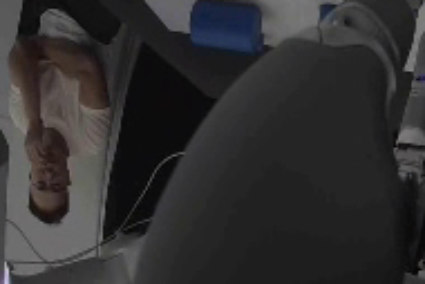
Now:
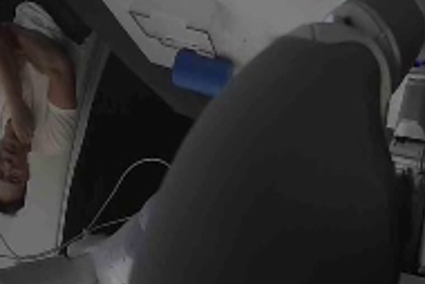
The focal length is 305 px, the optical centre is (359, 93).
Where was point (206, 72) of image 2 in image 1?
[230, 24]
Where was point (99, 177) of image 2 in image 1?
[135, 175]
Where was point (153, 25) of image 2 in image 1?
out of view
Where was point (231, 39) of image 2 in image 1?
out of view
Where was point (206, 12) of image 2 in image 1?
out of view
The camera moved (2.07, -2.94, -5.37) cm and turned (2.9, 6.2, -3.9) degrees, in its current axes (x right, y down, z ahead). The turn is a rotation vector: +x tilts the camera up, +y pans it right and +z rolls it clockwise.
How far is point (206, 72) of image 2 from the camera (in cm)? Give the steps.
In image 1: (230, 24)
Lens distortion: too large to triangulate
Estimated depth ≈ 29.3 cm
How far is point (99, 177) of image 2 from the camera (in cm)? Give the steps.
In image 1: (135, 175)
Lens distortion: too large to triangulate
Estimated depth ≈ 142.9 cm
